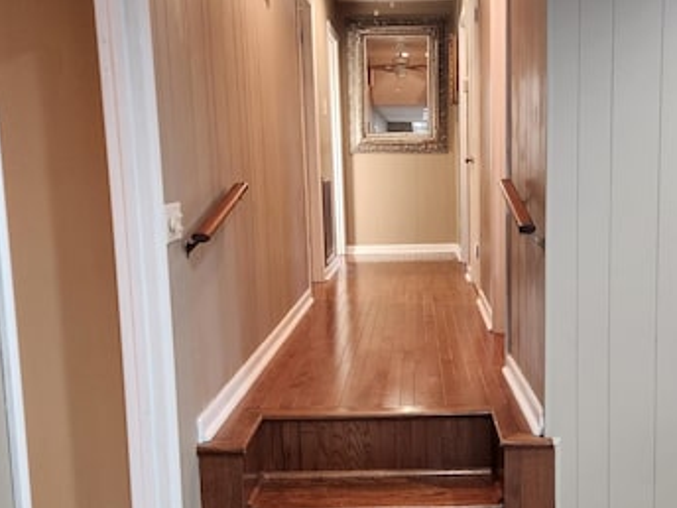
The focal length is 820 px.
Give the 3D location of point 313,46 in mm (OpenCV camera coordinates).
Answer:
(-162, -1462, 5946)

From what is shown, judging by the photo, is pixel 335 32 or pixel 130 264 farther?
pixel 335 32

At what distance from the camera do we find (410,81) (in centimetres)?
772

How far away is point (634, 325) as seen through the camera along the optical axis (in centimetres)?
239

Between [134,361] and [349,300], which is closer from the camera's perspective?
[134,361]

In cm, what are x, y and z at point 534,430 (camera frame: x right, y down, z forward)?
(61, 55, 252)

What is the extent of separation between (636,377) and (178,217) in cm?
144

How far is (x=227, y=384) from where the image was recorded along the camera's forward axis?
116 inches

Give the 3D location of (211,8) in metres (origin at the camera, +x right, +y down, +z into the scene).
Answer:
(-0.44, -0.86, 3.03)

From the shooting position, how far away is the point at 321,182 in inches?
251

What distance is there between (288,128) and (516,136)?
1746mm

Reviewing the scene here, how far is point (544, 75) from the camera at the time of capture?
2407 mm

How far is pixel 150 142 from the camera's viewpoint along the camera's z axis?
87.5 inches

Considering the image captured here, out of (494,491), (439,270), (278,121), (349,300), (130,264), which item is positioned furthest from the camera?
(439,270)

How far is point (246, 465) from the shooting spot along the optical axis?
2.66 metres

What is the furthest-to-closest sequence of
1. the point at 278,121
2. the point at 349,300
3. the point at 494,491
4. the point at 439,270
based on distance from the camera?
1. the point at 439,270
2. the point at 349,300
3. the point at 278,121
4. the point at 494,491

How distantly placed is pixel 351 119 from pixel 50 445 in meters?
5.55

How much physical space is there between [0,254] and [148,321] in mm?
807

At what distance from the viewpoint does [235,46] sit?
11.1ft

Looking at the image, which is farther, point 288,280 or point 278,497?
point 288,280

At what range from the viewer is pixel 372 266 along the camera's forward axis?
7.09 meters

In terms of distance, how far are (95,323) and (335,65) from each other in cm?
518

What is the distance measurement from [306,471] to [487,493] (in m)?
0.64
